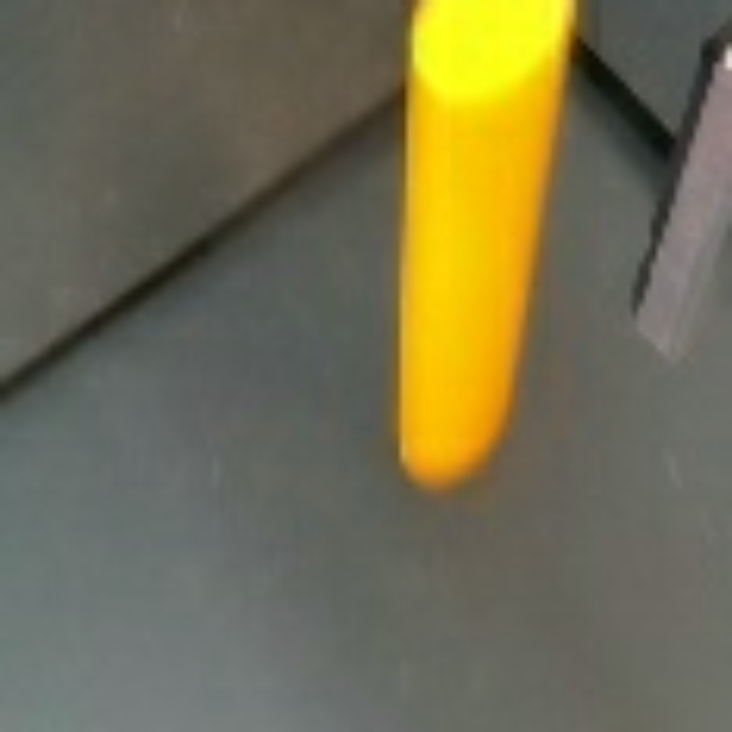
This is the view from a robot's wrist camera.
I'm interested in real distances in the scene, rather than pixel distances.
range the spot at (x=128, y=190) to the spot at (x=140, y=403): 4.1 cm
3D dist the spot at (x=384, y=340) to the spot at (x=678, y=653): 9.1 cm
distance from camera to the spot at (x=384, y=340): 25.8 cm
the spot at (x=140, y=403) observed depth: 25.0 cm
direct distance the spot at (x=384, y=672)–the spot at (x=172, y=491): 6.1 cm
lens-to-spot at (x=122, y=215) distance: 25.1 cm
